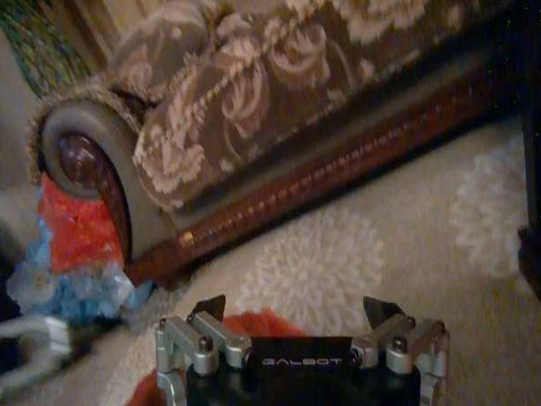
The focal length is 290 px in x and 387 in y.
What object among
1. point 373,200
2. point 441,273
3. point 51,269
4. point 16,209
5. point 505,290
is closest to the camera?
point 505,290

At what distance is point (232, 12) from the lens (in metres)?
1.474

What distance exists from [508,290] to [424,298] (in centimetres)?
14.1

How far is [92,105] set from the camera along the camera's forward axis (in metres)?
0.869

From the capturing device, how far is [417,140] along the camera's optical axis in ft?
2.539

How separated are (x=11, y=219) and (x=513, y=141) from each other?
266.9cm

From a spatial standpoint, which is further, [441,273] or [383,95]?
[383,95]

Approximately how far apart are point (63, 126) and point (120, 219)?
266 mm

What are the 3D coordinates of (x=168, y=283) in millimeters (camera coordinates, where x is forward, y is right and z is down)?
(1129, -397, 236)

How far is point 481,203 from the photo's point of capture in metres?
0.660

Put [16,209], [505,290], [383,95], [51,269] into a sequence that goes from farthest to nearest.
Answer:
[16,209] → [51,269] → [383,95] → [505,290]

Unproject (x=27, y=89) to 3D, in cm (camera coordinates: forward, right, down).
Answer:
(197.4, -163.5, -57.3)

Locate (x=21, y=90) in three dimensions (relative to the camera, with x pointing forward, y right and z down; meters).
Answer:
(1.956, -1.654, -0.563)

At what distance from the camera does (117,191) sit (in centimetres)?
94.4

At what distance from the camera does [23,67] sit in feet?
5.427

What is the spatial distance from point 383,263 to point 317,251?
204 millimetres

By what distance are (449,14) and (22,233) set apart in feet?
8.347

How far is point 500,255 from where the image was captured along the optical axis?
55.8 cm

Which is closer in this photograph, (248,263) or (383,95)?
(383,95)

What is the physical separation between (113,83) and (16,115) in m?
1.608

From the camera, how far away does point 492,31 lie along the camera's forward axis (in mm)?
675

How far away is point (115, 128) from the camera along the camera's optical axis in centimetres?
89.0

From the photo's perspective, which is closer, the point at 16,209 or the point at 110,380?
the point at 110,380
